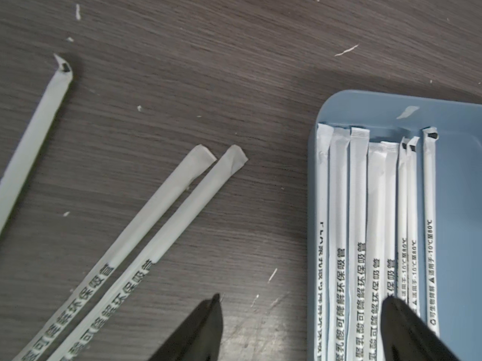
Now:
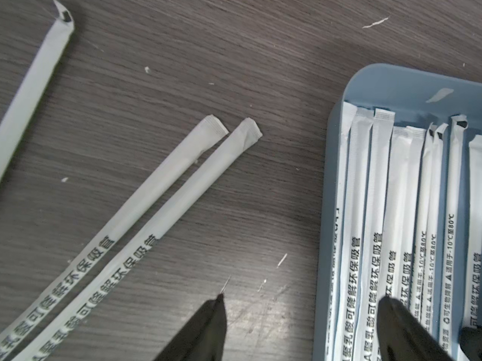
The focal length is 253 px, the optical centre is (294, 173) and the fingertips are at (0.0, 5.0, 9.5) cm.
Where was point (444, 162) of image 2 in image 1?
[419, 171]
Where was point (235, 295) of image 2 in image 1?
[230, 312]
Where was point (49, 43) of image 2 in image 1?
[50, 92]
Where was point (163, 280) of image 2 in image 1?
[161, 301]
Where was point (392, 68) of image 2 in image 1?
[361, 93]
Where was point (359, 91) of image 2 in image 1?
[334, 113]
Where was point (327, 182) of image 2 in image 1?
[310, 198]
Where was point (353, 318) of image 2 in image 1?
[343, 326]
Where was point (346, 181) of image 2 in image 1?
[329, 196]
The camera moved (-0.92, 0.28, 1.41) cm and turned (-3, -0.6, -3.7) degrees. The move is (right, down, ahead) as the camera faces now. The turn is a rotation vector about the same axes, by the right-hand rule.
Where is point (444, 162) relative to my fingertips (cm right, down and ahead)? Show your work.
In image 1: (419, 171)
Lens distortion: small
Corrected for the turn = (419, 171) rotated by (3, 0.6, 3.7) degrees = (423, 166)
Parallax in x = 423 − 444 = -21 px
Pixels from centre = 423 − 294 = 129 px
Depth = (focal length × move right − pixels from centre × move ahead) / parallax = (253 × (-0.92) − 129 × 1.41) / (-21) = (-232.76 − 181.89) / (-21) = -414.65 / (-21) = 19.7 cm
Right of the camera = (x − centre x) × depth / focal length = (444 − 294) × 19.7 / 253 = 11.7 cm
Down from the camera = (y − centre y) × depth / focal length = (162 − 173) × 19.7 / 253 = -0.9 cm
From the fingertips = (right, down, depth) − fingertips = (11.7, -0.9, 19.7) − (0.0, 5.0, 9.5) = (11.7, -5.9, 10.2) cm
Between the fingers? no
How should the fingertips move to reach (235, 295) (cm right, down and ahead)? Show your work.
In image 1: (230, 312)
Lens distortion: small
Corrected for the turn = (230, 312) rotated by (3, 0.6, 3.7) degrees = (226, 291)
Parallax in x = 226 − 235 = -9 px, too small to triangulate
Estimated depth ≈ 16.0 cm
Right of the camera ≈ -3.7 cm
Down from the camera ≈ 7.3 cm
From the fingertips = (right, down, depth) − fingertips = (-3.7, 7.3, 16.0) − (0.0, 5.0, 9.5) = (-3.7, 2.3, 6.5) cm
Between the fingers? no
